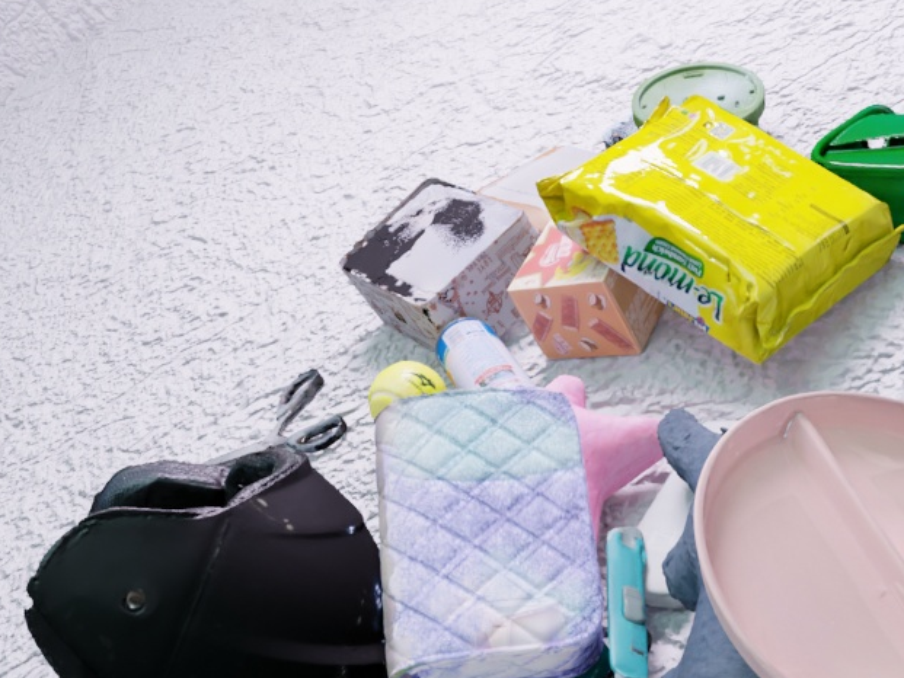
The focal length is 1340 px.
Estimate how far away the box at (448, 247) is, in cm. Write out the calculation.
Endpoints: (343, 269), (587, 151)
Physical size ≈ 24.6 cm
Apparent size = √((587 - 343)² + (269 - 151)²) = 271 px
Depth = focal length · physical size / apparent size = 1340 · 24.6 / 271 = 121.6 cm
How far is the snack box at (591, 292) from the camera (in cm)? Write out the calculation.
Endpoints: (522, 264), (642, 351)
Physical size ≈ 11.9 cm
Apparent size = √((642 - 522)² + (351 - 264)²) = 148 px
Depth = focal length · physical size / apparent size = 1340 · 11.9 / 148 = 107.7 cm
